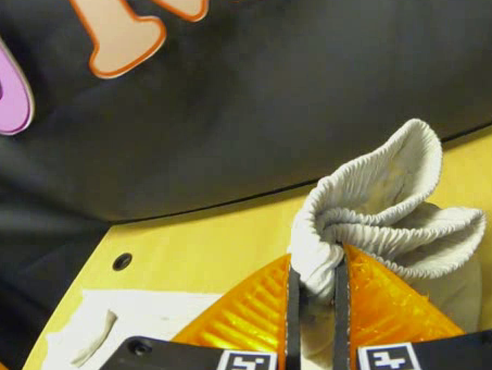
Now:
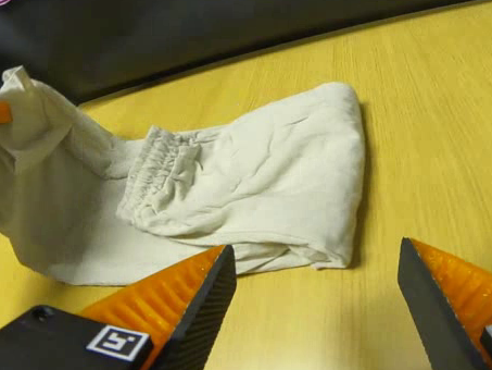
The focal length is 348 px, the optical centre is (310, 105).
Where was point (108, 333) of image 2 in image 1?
on the gripper
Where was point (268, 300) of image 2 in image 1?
out of view
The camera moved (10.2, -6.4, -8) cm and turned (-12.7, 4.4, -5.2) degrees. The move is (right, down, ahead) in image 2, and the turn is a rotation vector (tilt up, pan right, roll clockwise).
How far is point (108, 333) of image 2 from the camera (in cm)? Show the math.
Match in image 1: it moves with the camera, so can't triangulate
Estimated depth ≈ 6.2 cm
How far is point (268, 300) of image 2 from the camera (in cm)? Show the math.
Match in image 1: out of view, so can't triangulate
Estimated depth ≈ 24.4 cm
